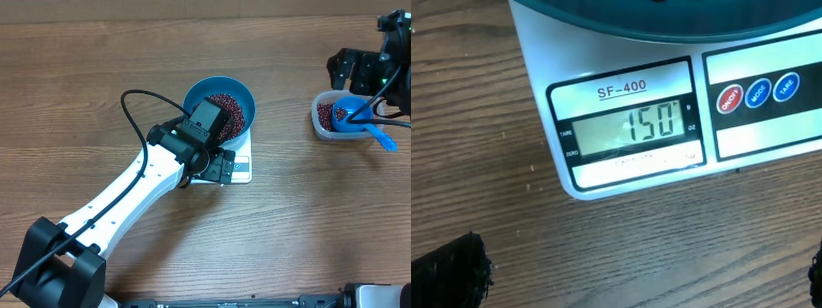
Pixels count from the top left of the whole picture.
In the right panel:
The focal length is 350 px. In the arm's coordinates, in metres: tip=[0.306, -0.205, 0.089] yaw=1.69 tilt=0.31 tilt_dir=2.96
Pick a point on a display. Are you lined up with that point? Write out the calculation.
Display: pixel (656, 126)
Spot straight below the gripper: (642, 171)
Offset right in the image ≈ 0.007 m
Offset up in the image ≈ 0.023 m
Image right, in the arm's axes = (cos(yaw), sin(yaw)) = (cos(1.69), sin(1.69)) = (-0.119, 0.993)
Image up, in the arm's axes = (-sin(yaw), cos(yaw)) = (-0.993, -0.119)
Move = offset right × image right + offset up × image up = 0.007 × (-0.119, 0.993) + 0.023 × (-0.993, -0.119) = (-0.024, 0.004) m
Target = tip + move = (0.306, -0.205) + (-0.024, 0.004) = (0.282, -0.201) m
Length of the move = √((-0.024)² + 0.004²) = 0.024 m
Lined up (within 0.02 m)? 0.024 ≥ 0.02, so no
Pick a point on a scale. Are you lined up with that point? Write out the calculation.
Scale: pixel (784, 137)
Spot straight below the gripper: (642, 171)
Offset right in the image ≈ 0.075 m
Offset up in the image ≈ 0.017 m
Image right, in the arm's axes = (cos(yaw), sin(yaw)) = (cos(1.69), sin(1.69)) = (-0.119, 0.993)
Image up, in the arm's axes = (-sin(yaw), cos(yaw)) = (-0.993, -0.119)
Move = offset right × image right + offset up × image up = 0.075 × (-0.119, 0.993) + 0.017 × (-0.993, -0.119) = (-0.026, 0.072) m
Target = tip + move = (0.306, -0.205) + (-0.026, 0.072) = (0.280, -0.133) m
Length of the move = √((-0.026)² + 0.072²) = 0.077 m
Lined up (within 0.02 m)? 0.077 ≥ 0.02, so no
